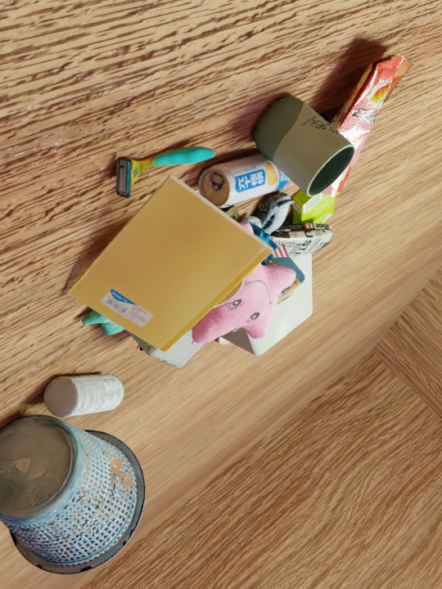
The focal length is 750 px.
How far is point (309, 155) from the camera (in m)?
1.111
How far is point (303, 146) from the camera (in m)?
0.900
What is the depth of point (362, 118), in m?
1.008
